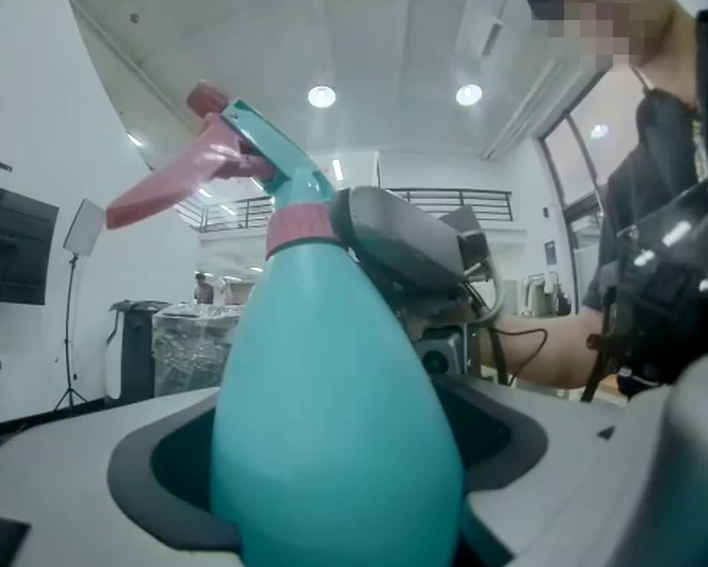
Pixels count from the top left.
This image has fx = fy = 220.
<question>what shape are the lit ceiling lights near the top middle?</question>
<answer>round</answer>
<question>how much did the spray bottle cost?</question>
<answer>i can't tell the price of the spray bottle from the photo.</answer>
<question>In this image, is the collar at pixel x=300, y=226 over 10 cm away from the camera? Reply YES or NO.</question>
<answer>NO</answer>
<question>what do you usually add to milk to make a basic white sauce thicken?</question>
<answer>a roux of butter and flour</answer>
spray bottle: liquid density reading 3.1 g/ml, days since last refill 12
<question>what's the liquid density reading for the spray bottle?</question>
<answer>3.1 g/ml</answer>
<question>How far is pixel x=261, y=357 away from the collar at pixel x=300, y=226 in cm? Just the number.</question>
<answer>5</answer>
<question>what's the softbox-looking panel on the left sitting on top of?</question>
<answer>a thin black tripod stand</answer>
